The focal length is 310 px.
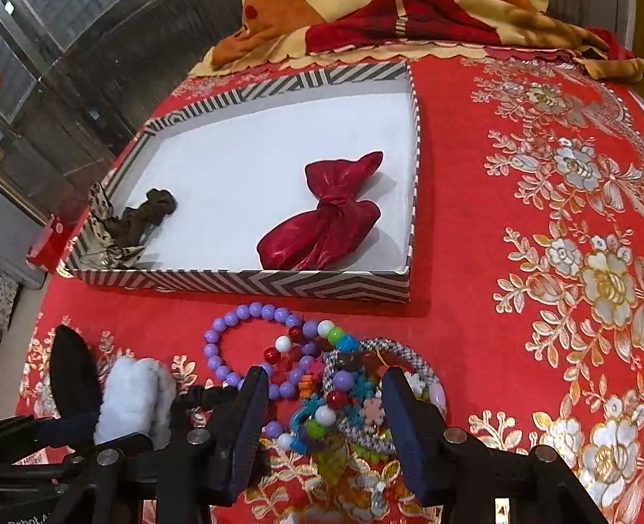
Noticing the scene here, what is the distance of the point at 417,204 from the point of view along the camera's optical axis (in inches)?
8.16

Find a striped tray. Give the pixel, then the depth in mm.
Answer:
(266, 286), 181 mm

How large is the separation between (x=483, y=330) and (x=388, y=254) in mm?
72

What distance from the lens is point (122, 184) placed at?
1.058 feet

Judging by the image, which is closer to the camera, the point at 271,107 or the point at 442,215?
the point at 442,215

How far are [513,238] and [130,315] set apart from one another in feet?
0.977

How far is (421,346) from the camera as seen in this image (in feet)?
0.521

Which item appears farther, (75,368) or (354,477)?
(75,368)

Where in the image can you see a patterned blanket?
[393, 0]

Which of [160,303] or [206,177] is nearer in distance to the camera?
[160,303]

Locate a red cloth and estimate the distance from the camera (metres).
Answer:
[470,250], 0.179 metres

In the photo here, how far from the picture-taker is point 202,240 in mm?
242

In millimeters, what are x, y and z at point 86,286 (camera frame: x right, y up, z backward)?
(-259, -19, -277)

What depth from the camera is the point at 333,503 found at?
126 mm

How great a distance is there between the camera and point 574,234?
0.162 m

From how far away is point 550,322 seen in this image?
142mm

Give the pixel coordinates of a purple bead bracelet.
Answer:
[240, 342]

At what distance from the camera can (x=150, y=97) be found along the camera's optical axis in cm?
85.2

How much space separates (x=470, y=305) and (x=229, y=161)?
0.818ft

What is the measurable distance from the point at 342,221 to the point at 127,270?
16.0 cm

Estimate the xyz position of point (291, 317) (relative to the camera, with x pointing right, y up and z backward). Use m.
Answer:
(-0.017, -0.032, -0.180)
